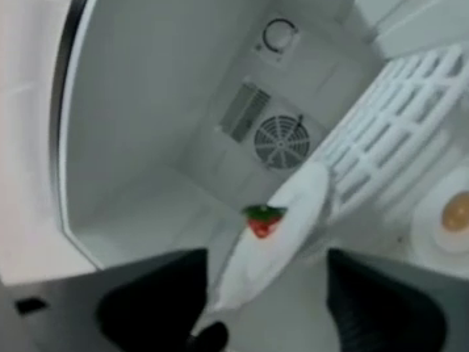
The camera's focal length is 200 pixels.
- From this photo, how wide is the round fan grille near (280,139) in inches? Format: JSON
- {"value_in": 3.2}
